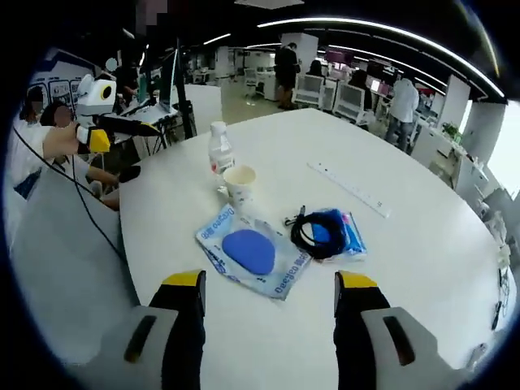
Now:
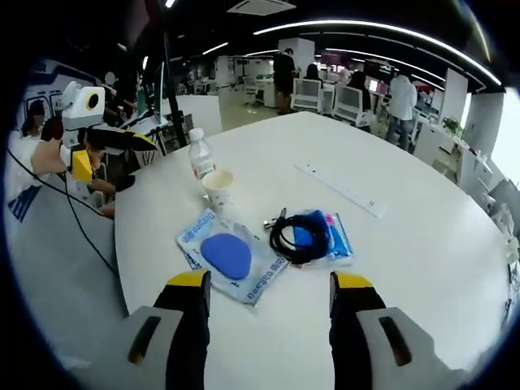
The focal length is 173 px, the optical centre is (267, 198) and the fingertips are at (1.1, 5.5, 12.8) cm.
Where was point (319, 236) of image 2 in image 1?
[335, 233]
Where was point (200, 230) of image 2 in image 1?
[220, 226]
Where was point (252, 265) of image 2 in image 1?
[276, 260]
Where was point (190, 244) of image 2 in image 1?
[210, 241]
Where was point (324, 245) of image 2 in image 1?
[341, 241]
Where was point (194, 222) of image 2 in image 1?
[214, 217]
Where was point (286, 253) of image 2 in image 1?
[308, 249]
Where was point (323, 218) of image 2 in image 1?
[340, 216]
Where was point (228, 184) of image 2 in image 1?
[251, 181]
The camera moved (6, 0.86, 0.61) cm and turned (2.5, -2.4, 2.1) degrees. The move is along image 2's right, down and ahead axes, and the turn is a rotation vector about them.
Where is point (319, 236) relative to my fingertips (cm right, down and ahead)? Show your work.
In image 1: (335, 233)
Lens distortion: too large to triangulate
Depth ≈ 32.7 cm
Right of the camera ≈ 10.4 cm
Down from the camera ≈ 7.7 cm
Offset = (right, down, depth) − fingertips = (10.4, 7.7, 32.7) − (1.1, 5.5, 12.8) = (9.3, 2.2, 19.9) cm
Between the fingers? no
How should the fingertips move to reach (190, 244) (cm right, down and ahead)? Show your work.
In image 1: (210, 241)
Lens distortion: too large to triangulate
Depth ≈ 31.2 cm
Right of the camera ≈ -15.5 cm
Down from the camera ≈ 9.4 cm
Offset = (right, down, depth) − fingertips = (-15.5, 9.4, 31.2) − (1.1, 5.5, 12.8) = (-16.6, 3.9, 18.4) cm
Between the fingers? no
